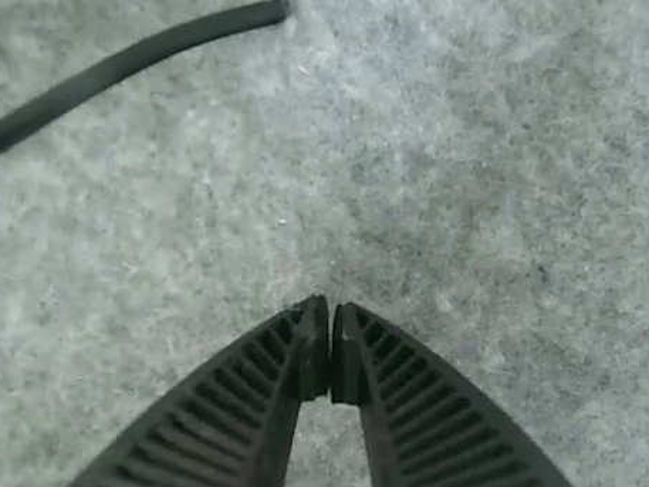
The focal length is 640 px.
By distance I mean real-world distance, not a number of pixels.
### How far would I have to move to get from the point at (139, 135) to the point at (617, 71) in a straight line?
Around 106 millimetres

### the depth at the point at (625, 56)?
Around 140 millimetres

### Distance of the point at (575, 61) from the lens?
Around 139 millimetres

